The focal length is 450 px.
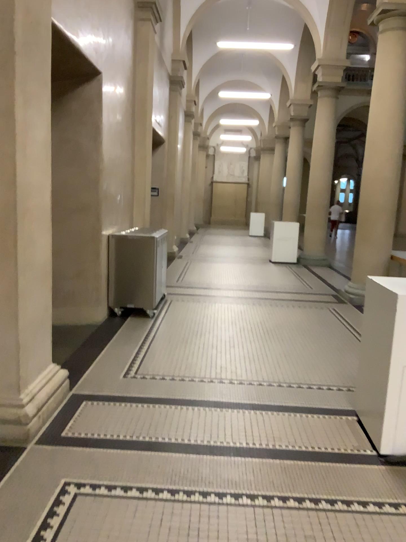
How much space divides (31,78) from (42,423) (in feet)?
6.85

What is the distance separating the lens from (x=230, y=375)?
385cm

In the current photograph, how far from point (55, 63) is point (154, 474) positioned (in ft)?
11.7

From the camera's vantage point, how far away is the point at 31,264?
273 cm

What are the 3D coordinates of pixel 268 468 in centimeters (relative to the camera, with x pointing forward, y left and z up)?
(253, -36, -110)

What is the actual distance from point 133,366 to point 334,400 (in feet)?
5.56

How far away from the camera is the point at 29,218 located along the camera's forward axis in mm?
2664

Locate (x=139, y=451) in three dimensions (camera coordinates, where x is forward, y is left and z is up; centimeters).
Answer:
(265, 37, -106)

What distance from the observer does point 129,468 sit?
2477 mm

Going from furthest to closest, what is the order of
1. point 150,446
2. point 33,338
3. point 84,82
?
point 84,82, point 33,338, point 150,446

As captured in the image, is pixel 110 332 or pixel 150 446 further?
pixel 110 332

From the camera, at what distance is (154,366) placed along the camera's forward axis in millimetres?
3988

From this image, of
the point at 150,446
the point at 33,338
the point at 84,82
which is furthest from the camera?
the point at 84,82

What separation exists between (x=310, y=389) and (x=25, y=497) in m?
2.23

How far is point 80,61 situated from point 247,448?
368cm

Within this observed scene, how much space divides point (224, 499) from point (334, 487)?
0.60 metres

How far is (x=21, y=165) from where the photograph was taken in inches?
101

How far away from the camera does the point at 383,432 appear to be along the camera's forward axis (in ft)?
8.77

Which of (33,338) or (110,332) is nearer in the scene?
(33,338)

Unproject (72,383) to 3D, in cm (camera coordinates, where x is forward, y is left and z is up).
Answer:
(356, 104, -89)

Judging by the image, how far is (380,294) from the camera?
9.30 feet

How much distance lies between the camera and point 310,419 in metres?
3.11
